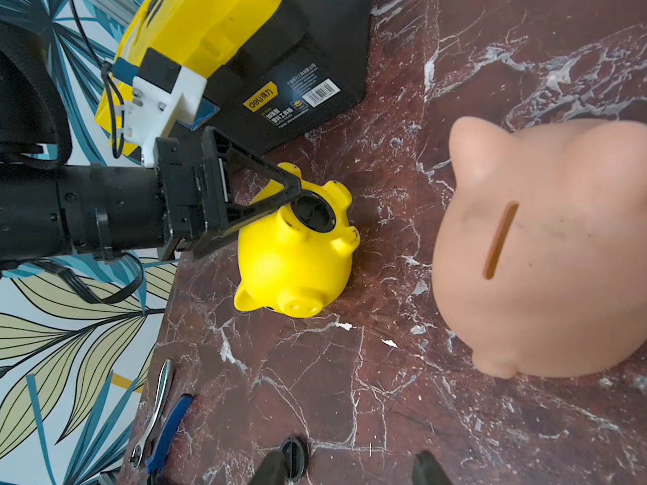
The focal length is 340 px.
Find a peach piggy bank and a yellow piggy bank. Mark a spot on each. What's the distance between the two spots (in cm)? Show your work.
Peach piggy bank: pixel (559, 247), depth ~ 13.0 cm
Yellow piggy bank: pixel (295, 247), depth ~ 25.6 cm
Offset in the image plane ~ 12.1 cm
Depth offset = 25.6 - 13.0 = 12.6 cm
Total distance = sqrt(offset in the image plane**2 + depth offset**2) = sqrt(12.1**2 + 12.6**2) = 17.5 cm
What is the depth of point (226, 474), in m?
0.376
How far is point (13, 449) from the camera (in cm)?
51.0
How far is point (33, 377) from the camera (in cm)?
52.3
